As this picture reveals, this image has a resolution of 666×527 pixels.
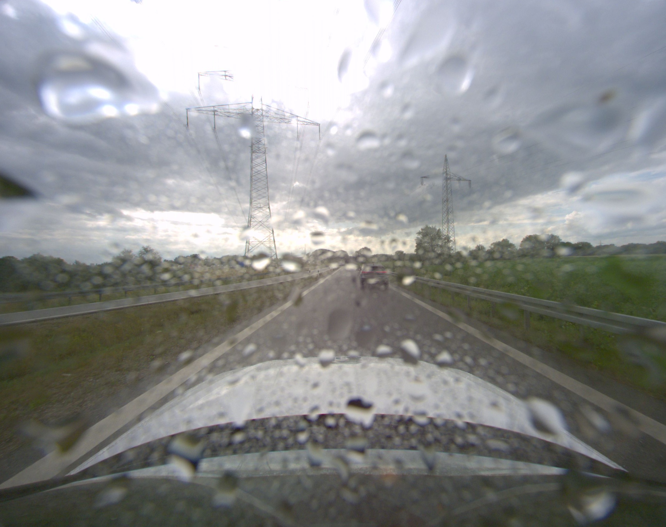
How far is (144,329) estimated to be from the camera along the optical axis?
7162 millimetres

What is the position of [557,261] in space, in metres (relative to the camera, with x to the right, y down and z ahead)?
(6.90, -0.01, 7.83)

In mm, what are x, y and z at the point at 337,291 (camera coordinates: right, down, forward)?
(-8, 1594, 13707)

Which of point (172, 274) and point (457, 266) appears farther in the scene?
point (172, 274)

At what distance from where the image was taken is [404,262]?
29.0m

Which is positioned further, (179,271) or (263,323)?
(179,271)

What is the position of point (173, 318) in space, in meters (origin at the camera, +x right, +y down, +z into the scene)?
(-5.52, 1.89, 8.39)

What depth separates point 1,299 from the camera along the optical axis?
35.4 feet

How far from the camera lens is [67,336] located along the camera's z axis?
242 inches

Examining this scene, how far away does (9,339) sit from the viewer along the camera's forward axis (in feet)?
18.4

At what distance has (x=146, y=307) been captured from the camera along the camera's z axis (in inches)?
376

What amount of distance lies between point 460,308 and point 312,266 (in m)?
22.3

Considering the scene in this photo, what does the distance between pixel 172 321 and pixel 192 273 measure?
7271cm

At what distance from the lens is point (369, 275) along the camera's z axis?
14.2m

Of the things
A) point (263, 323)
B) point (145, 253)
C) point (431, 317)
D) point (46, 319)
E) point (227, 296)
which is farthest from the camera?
point (145, 253)

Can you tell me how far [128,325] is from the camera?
7.29 meters

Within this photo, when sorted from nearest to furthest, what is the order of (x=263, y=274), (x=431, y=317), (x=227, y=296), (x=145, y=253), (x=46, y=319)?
(x=431, y=317) < (x=46, y=319) < (x=227, y=296) < (x=263, y=274) < (x=145, y=253)

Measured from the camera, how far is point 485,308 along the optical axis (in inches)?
289

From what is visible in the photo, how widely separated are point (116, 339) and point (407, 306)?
8.53m

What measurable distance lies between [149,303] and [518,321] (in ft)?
42.2

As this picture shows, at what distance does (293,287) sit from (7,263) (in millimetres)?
79026

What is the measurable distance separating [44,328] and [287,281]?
1680cm

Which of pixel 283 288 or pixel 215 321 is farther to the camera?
pixel 283 288
